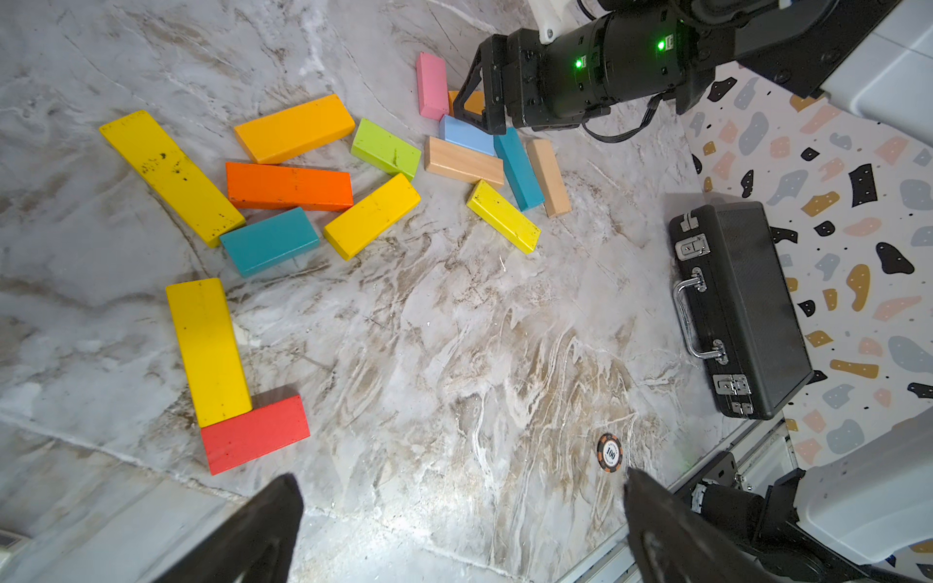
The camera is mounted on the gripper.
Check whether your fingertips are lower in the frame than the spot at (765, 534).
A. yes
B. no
B

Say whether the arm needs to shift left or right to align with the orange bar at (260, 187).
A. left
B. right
A

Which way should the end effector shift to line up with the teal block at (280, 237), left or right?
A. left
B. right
A

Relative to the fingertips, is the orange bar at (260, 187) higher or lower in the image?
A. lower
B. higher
B

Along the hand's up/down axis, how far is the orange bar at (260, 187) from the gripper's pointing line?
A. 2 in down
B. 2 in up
B

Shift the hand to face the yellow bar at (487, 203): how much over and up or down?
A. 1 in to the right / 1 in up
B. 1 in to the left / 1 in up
A

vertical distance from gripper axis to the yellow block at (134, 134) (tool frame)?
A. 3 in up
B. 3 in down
A

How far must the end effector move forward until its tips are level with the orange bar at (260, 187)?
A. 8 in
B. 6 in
A

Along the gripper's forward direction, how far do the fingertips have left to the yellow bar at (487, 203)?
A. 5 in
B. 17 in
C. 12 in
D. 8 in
C

